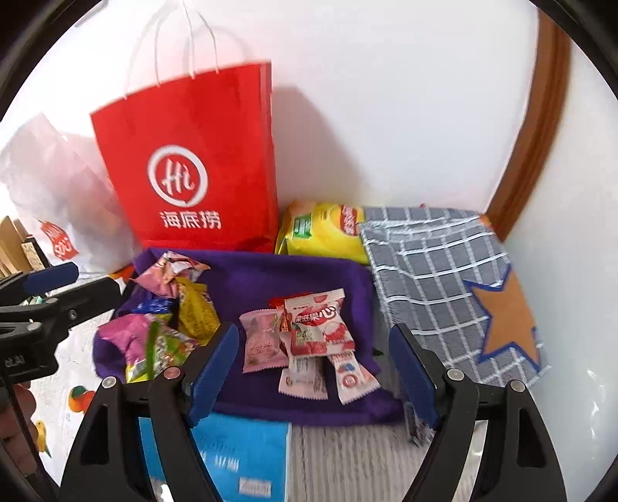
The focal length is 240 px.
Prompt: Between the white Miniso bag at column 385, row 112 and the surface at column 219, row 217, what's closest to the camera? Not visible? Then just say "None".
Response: None

Prompt: Locate an orange star with one point. Not visible? Then just say "None".
Response: column 507, row 318

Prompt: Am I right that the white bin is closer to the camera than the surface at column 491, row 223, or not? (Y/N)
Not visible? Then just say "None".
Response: None

Prompt: Any red paper bag in view? (Y/N)
Response: Y

